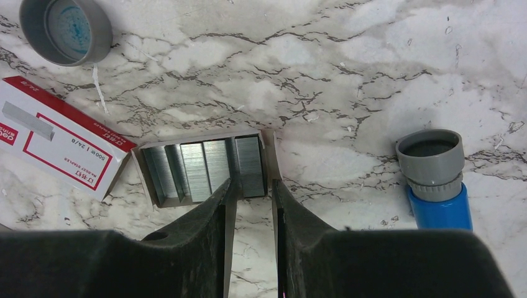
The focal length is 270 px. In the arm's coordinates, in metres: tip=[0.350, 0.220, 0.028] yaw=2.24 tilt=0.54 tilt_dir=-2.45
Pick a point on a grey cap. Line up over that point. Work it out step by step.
Grey cap: pixel (429, 150)
Where the gripper would land: (256, 178)
Offset right in the picture ≈ 0.087 m
Offset up in the picture ≈ 0.023 m
Picture right, in the arm's axes = (cos(yaw), sin(yaw)) = (cos(2.24), sin(2.24)) = (-0.620, 0.784)
Picture up, in the arm's axes = (-sin(yaw), cos(yaw)) = (-0.784, -0.620)
Move = offset right × picture right + offset up × picture up = 0.087 × (-0.620, 0.784) + 0.023 × (-0.784, -0.620) = (-0.072, 0.054) m
Target = tip + move = (0.350, 0.220) + (-0.072, 0.054) = (0.278, 0.274) m
Distance to move = √((-0.072)² + 0.054²) = 0.090 m
Lined up before the move (within 0.02 m)? 0.090 ≥ 0.02, so no
